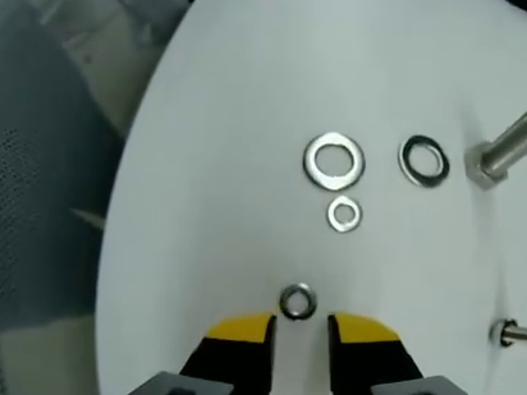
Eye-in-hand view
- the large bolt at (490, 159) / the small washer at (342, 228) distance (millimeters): 100
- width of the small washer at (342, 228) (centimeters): 2
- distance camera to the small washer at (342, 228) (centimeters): 14
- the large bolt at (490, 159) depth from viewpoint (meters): 0.13
